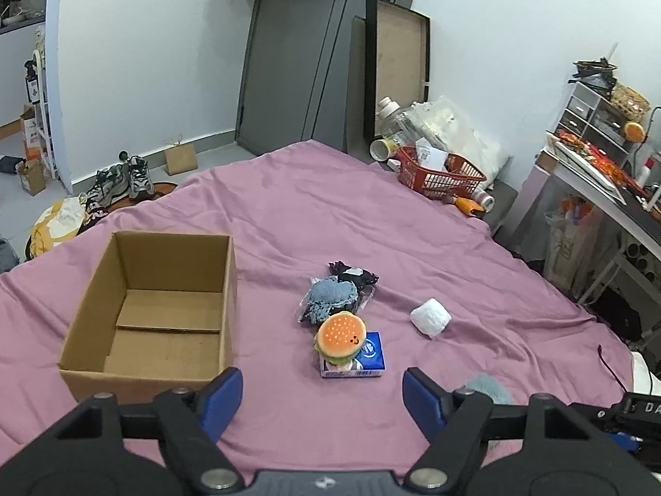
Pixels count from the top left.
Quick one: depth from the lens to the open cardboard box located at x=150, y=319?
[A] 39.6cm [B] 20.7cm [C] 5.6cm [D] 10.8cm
A
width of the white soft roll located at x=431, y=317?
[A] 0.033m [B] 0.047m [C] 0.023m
B
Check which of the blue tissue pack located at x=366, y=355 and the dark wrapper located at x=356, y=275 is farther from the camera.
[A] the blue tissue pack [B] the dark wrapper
B
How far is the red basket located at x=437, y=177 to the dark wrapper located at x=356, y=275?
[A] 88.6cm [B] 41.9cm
B
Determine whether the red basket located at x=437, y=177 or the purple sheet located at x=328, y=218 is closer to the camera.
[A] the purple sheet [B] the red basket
A
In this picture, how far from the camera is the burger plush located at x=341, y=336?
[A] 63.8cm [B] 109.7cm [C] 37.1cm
C
